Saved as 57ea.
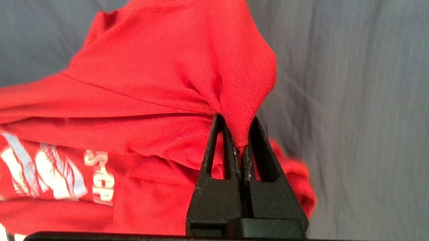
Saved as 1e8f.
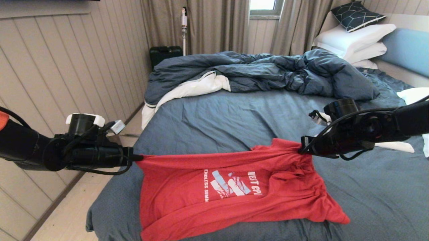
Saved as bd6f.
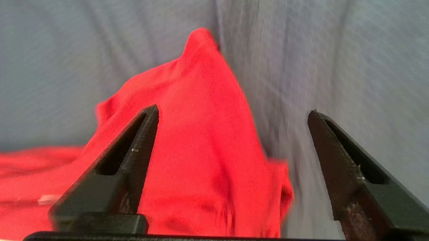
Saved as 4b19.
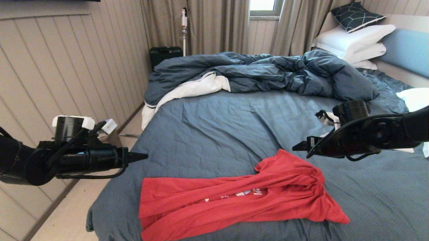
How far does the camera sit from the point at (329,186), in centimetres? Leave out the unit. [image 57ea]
18.9
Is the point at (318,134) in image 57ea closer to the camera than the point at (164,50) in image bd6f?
yes
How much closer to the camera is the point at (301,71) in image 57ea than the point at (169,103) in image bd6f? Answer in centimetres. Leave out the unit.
2.9
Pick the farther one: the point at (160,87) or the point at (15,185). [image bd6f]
point at (15,185)
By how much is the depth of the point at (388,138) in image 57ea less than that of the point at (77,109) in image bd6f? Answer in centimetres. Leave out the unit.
7.6
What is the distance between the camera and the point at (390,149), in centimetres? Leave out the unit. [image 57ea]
17.4
